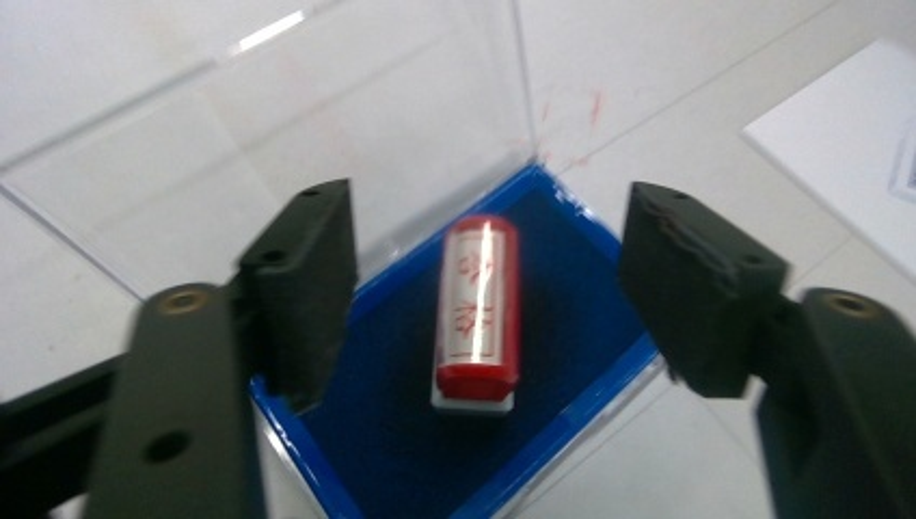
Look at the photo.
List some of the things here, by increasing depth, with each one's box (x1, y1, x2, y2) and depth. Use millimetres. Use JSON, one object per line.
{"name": "red can", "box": [432, 214, 521, 413], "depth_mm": 131}
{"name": "blue tray", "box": [251, 167, 657, 517], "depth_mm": 145}
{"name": "clear plastic box", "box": [0, 0, 536, 298], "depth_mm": 218}

